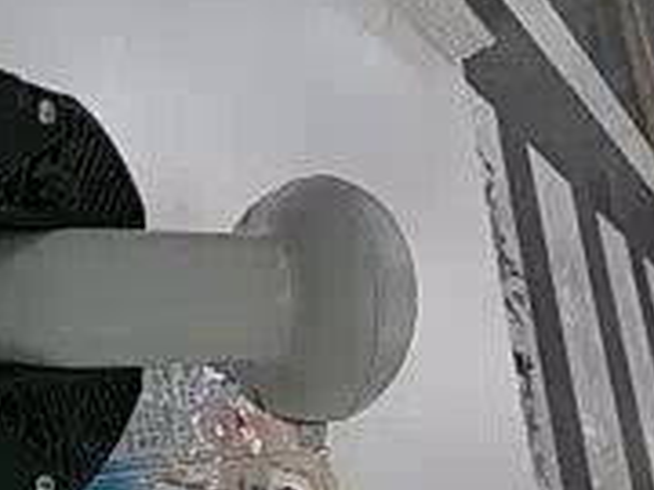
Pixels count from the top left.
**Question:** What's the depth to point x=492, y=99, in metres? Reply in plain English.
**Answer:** Along the camera's viewing axis, point x=492, y=99 is 3.31 metres out.

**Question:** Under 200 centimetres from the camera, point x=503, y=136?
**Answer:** No

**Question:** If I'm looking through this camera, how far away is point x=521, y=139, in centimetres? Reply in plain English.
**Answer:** From where the picture was taken, point x=521, y=139 is about 348 centimetres away.

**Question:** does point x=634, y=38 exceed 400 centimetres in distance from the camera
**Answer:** Yes

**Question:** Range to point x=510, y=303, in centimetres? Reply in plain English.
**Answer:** The z-distance from the camera to point x=510, y=303 is 278 centimetres.

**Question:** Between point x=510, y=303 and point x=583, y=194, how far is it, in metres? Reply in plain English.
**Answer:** The distance separating point x=583, y=194 and point x=510, y=303 is roughly 1.57 metres.

